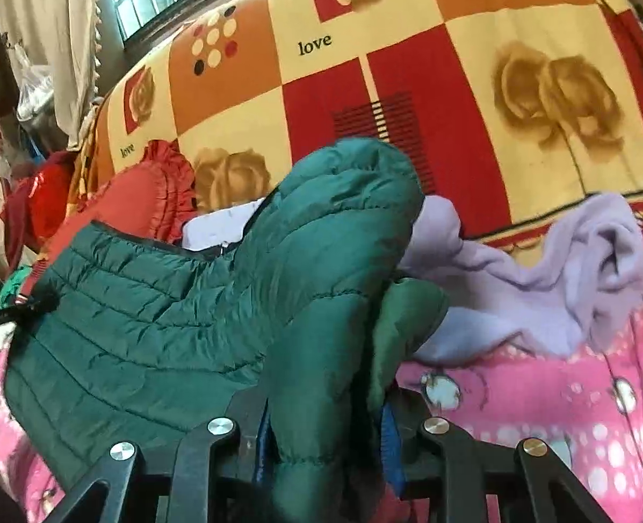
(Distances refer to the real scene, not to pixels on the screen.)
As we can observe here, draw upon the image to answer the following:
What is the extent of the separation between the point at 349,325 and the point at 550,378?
0.807 feet

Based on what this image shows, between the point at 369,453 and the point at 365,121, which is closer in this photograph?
the point at 369,453

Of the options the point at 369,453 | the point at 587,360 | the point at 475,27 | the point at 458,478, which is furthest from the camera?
the point at 475,27

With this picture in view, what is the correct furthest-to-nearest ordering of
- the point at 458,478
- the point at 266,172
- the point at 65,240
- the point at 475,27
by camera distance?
the point at 65,240 > the point at 266,172 > the point at 475,27 > the point at 458,478

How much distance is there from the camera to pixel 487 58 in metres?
0.33

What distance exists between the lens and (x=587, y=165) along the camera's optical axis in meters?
0.28

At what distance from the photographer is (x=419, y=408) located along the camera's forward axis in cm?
8.5

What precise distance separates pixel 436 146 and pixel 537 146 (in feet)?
0.42

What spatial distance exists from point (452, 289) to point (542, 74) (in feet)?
0.99

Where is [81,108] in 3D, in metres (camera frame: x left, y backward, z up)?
(0.719, -0.730, 0.471)

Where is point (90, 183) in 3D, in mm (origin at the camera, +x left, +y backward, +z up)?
(624, -725, 221)

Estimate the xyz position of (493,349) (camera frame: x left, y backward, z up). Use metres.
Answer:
(-0.160, -0.270, -0.080)

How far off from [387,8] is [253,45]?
0.768 ft

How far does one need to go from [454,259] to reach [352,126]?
0.22m

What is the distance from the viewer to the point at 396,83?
38.9cm

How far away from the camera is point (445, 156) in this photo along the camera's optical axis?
14.62 inches

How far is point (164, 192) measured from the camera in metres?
0.56

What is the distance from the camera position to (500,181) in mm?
342

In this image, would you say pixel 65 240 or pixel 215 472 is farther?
pixel 65 240

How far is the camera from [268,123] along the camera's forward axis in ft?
1.58

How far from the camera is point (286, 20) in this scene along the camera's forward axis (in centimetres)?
44.0

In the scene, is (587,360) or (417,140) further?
(417,140)

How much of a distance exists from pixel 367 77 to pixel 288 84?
127 millimetres
